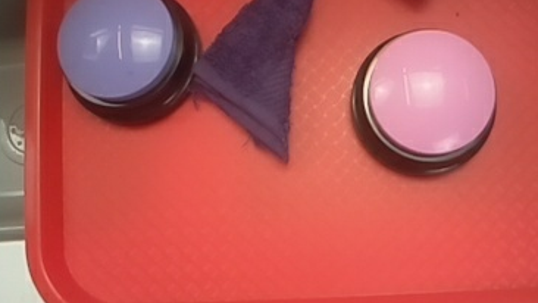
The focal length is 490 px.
Q: Where would you grab the purple button at (119, 47), its left or right side, to pull it in toward the middle of the image?
A: right
Q: A tool is carried from the dark purple-navy rag straight over to the purple button at (119, 47). Does it head left or right in the picture?
A: left
Q: If you scatter-plot the objects' pixel coordinates on matplotlib's default y-up axes without inverting them, which of the pink-domed button at (427, 96) or the purple button at (119, 47) is plotted lower?
A: the purple button
Q: Measuring distance in pixels from the image's bottom edge, which of the purple button at (119, 47) or the pink-domed button at (427, 96) is closer?
A: the pink-domed button
Q: Which half of the picture (right or left) would you mask so that the pink-domed button at (427, 96) stays visible?
A: left
Q: Explaining to a person looking back at the camera: is the dark purple-navy rag on their right or left relative to the pink-domed button at (427, 96)?
A: right
